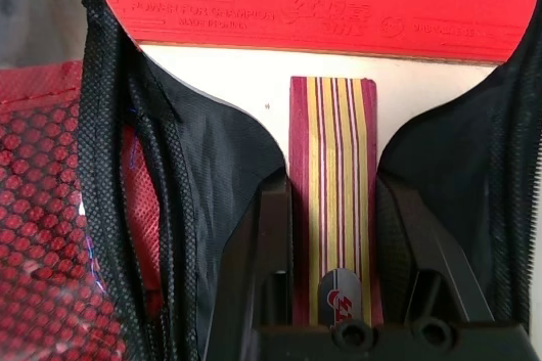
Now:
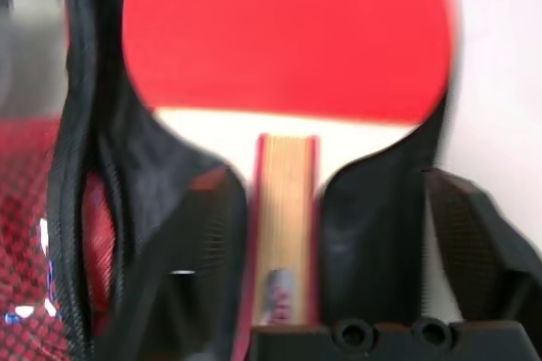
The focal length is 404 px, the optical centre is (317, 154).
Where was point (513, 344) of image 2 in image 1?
on the gripper
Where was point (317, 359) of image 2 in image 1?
on the gripper
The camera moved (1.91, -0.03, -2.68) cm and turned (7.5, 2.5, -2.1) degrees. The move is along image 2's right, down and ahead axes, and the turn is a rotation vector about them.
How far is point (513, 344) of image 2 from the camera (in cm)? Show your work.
Match in image 1: it moves with the camera, so can't triangulate
Depth by eye: about 6.5 cm
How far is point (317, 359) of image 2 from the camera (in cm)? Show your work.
Match in image 1: it moves with the camera, so can't triangulate
Depth by eye: about 6.0 cm
